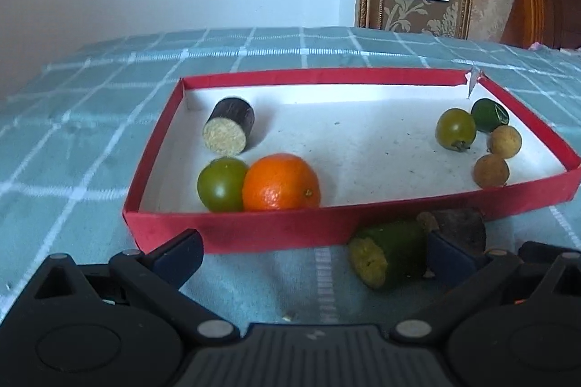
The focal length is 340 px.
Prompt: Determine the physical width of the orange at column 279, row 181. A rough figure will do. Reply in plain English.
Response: I'd put it at 39 millimetres.

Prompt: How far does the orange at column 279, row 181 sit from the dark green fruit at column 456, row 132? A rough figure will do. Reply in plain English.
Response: Around 161 millimetres, point to point.

